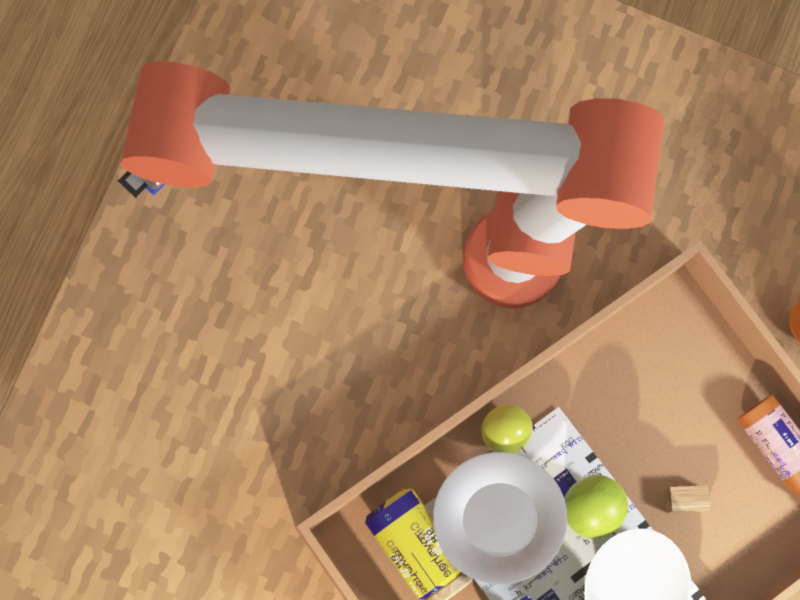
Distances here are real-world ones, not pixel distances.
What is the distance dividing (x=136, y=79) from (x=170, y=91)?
1.08 metres

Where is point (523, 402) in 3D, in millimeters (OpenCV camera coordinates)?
(152, 126, 1902)

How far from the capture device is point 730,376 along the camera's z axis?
75.90 inches

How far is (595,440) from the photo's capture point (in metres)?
1.90

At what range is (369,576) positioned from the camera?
1.84 meters

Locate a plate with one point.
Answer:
[500, 518]

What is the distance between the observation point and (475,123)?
152.0cm

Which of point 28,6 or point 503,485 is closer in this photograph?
point 503,485

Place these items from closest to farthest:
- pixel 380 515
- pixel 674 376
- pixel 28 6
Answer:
1. pixel 380 515
2. pixel 674 376
3. pixel 28 6

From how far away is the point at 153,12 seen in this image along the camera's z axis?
8.607 feet

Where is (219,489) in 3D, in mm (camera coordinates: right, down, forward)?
(-217, 228, 1856)

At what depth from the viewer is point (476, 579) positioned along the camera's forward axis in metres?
1.78

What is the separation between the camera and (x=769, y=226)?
1976 millimetres

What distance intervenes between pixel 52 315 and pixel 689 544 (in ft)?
2.71

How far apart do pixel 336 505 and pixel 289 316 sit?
256 millimetres

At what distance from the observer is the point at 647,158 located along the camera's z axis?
1488 millimetres

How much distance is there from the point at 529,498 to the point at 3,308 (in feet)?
3.50

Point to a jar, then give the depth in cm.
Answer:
(415, 547), 178.7 cm

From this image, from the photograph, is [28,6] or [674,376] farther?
[28,6]
